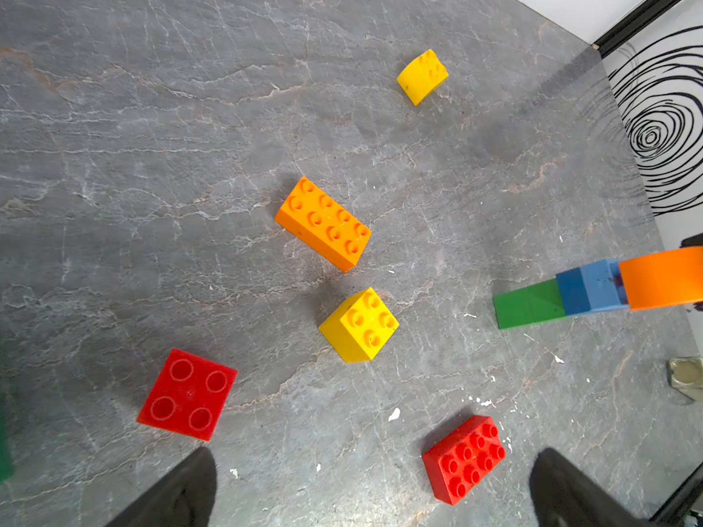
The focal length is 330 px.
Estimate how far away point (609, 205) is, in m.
0.524
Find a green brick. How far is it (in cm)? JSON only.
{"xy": [531, 304], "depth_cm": 28.9}
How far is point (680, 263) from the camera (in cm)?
20.4
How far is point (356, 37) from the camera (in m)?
0.319
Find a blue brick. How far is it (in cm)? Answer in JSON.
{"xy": [570, 282], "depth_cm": 25.1}
